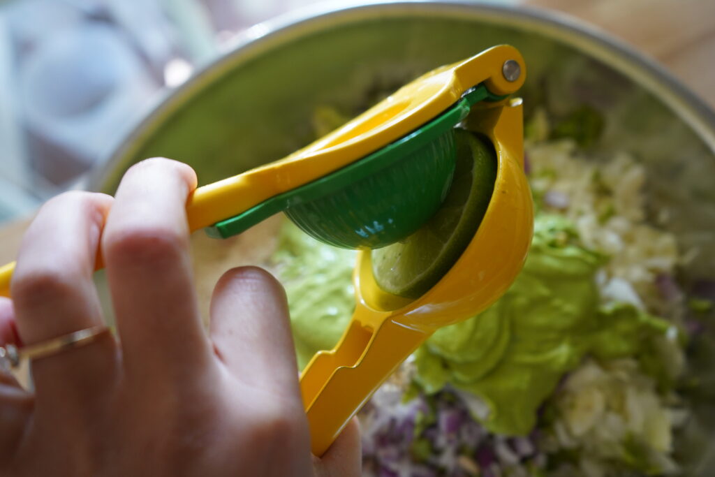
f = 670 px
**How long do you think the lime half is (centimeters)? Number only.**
5.5

